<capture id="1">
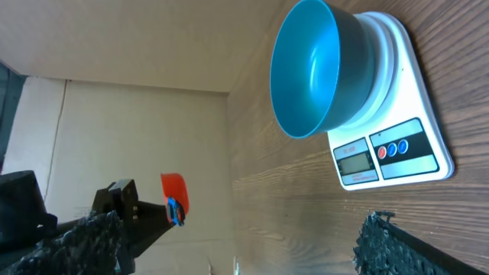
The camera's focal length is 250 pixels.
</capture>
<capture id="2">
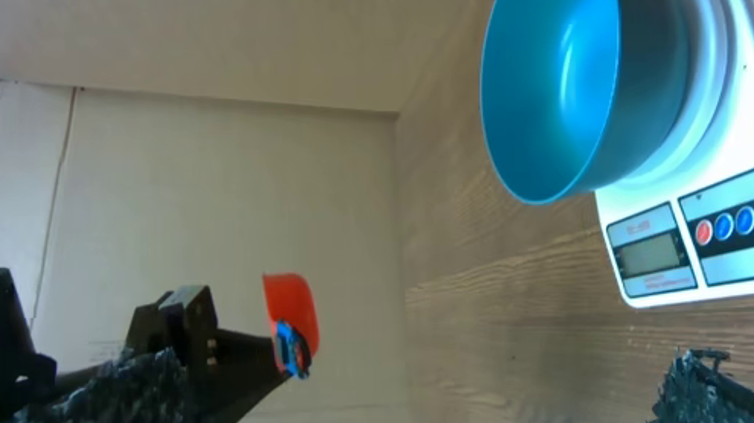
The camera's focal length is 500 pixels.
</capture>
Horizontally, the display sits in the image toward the right.
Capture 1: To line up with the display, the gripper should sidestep right.
